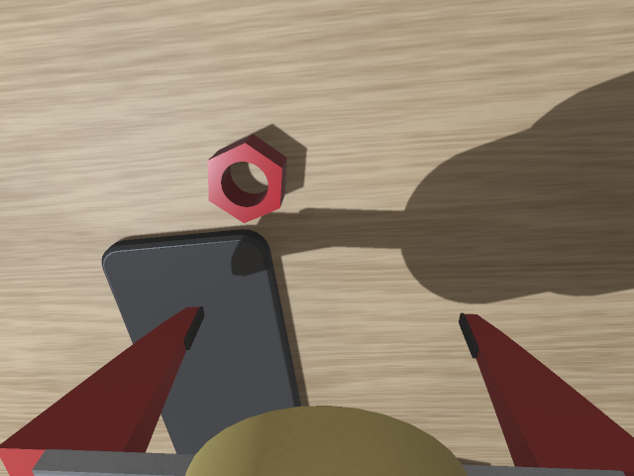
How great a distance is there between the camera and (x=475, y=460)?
22.4 centimetres

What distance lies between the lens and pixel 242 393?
20.1 cm

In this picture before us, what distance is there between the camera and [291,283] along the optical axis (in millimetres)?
182

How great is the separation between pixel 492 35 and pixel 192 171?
113 millimetres

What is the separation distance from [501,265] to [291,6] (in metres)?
0.123

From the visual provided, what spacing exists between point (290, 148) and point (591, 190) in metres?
0.111

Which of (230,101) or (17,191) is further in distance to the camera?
(17,191)

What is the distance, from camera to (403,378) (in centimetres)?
20.2

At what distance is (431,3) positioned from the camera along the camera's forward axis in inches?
5.25

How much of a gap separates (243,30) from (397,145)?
6.5cm

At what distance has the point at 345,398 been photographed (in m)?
0.210

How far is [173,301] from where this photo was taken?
0.180m

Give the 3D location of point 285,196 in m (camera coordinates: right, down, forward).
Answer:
(-0.012, -0.016, 0.165)

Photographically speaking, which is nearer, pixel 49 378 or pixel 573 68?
pixel 573 68

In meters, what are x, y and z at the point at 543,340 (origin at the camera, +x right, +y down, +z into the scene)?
(0.099, 0.045, 0.187)

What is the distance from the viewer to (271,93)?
148 millimetres

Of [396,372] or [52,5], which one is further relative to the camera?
[396,372]

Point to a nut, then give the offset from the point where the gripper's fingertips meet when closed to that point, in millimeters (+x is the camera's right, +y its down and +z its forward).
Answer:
[237,196], offset (-34, -42, 4)

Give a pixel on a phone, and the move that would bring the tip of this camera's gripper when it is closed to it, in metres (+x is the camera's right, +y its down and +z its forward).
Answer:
(230, 335), offset (-0.042, 0.015, 0.033)
